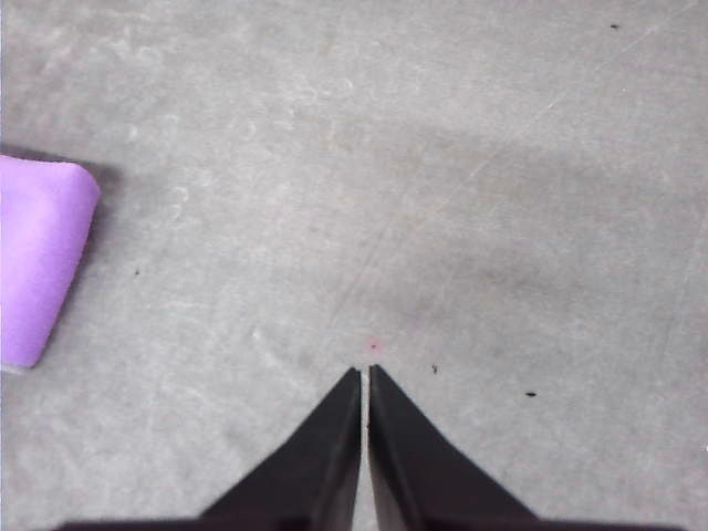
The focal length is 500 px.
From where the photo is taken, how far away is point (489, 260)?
29.6cm

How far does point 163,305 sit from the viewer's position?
31.0 cm

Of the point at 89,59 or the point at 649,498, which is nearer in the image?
the point at 649,498

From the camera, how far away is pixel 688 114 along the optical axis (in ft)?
1.008

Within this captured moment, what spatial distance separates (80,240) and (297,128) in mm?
152

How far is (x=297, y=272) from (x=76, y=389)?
0.489ft

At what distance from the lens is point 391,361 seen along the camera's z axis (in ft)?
0.942

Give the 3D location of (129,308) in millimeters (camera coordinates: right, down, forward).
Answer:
(-145, 27, 313)

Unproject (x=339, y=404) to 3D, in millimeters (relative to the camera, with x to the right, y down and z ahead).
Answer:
(-5, 29, 102)

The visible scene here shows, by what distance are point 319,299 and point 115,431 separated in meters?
0.141

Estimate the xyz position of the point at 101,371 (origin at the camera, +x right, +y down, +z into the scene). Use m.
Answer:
(-0.158, 0.065, 0.304)

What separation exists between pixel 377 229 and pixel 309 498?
0.805 ft

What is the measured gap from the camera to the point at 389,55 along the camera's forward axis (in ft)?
1.120

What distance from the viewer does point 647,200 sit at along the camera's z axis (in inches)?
11.64

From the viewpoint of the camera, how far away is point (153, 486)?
28.3 centimetres

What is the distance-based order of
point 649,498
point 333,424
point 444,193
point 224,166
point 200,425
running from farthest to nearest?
point 224,166
point 444,193
point 200,425
point 649,498
point 333,424

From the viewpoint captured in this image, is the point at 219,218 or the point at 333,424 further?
the point at 219,218

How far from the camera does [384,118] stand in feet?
1.079

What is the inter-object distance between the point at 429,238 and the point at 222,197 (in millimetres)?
137

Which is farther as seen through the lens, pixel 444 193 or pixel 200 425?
pixel 444 193

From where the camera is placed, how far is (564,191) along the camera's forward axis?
303 mm

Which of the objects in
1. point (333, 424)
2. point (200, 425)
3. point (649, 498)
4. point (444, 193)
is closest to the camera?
point (333, 424)

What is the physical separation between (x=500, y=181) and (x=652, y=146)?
92 millimetres
